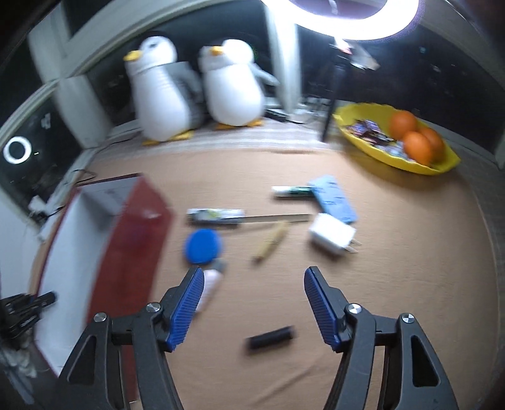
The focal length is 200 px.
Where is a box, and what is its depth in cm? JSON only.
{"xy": [133, 240], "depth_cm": 20.3}
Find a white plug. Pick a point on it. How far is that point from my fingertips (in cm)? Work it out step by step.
Where the fingertips would meet: pixel (254, 273), depth ≈ 12.9 cm
White plug: pixel (333, 235), depth ≈ 22.2 cm
Ahead = object depth - fingertip depth = 22.2 - 12.9 = 9.3 cm
Right of the fingertips ≈ 9.6 cm
Down from the fingertips ≈ -1.7 cm
Straight-line distance = √(ahead² + right² + down²) = √(9.3² + 9.6² + (-1.7)²) = 13.5 cm
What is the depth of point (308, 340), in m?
0.184
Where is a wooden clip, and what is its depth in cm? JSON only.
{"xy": [271, 241], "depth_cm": 24.3}
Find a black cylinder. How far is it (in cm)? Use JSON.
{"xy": [271, 338], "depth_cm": 18.0}
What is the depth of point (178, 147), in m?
0.409
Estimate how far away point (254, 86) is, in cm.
33.3
